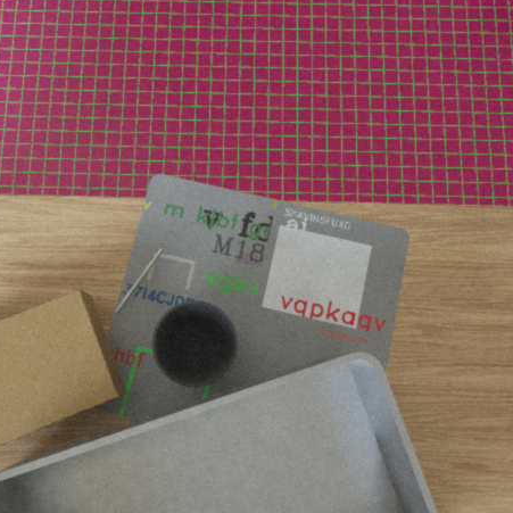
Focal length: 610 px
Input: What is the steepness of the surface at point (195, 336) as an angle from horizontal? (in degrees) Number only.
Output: 0
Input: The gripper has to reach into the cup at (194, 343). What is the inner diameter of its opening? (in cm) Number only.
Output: 7.1
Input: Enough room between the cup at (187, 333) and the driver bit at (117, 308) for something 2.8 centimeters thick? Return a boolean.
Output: True
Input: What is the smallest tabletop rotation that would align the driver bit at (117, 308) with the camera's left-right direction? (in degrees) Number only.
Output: 56
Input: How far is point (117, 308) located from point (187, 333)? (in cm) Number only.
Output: 7.4
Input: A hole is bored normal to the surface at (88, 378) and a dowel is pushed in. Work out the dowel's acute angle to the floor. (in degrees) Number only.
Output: 90
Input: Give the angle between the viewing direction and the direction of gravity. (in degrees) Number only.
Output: 11
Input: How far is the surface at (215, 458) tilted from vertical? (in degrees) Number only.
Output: 90
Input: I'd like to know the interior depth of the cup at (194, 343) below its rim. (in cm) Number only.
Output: 5.8
